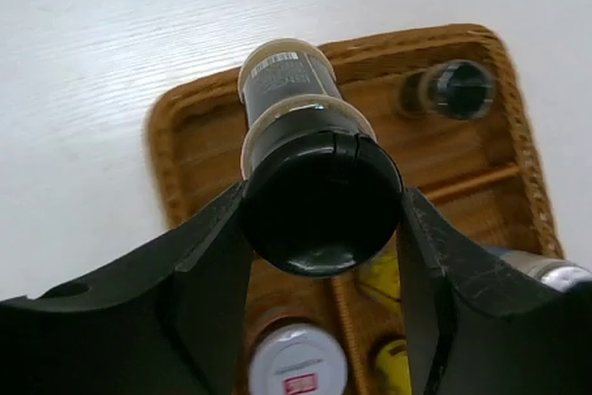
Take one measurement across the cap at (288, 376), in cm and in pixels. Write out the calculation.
Actual span ~ 6.3 cm
Edges: (248, 376), (346, 376)
Span in pixels = 346 - 248 = 98 px
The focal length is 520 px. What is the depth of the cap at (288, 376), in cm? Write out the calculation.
Depth = focal length * actual span / span in pixels = 520 * 6.3 / 98 = 33.4 cm
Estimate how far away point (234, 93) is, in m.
0.38
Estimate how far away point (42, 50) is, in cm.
39.0
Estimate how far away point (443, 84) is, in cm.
34.9
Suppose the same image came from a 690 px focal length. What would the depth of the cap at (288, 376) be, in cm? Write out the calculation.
Depth = focal length * actual span / span in pixels = 690 * 6.3 / 98 = 44.4 cm
